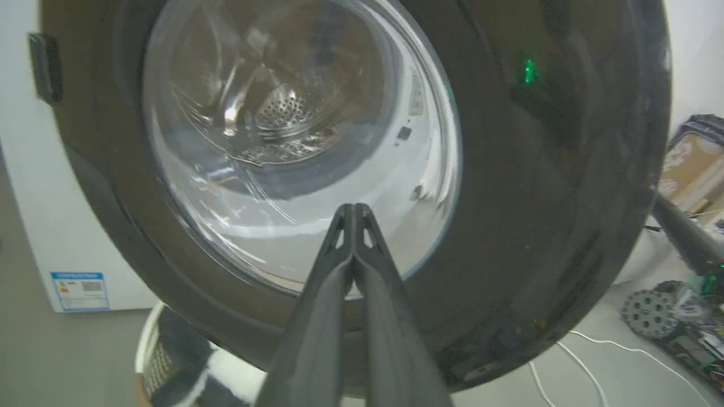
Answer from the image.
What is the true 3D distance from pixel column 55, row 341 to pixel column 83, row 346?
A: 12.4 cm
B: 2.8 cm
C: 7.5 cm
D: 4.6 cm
D
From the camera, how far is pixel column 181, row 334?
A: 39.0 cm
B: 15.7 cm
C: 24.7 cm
A
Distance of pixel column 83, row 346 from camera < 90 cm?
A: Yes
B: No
A
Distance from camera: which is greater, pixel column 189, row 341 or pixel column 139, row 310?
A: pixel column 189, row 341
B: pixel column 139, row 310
B
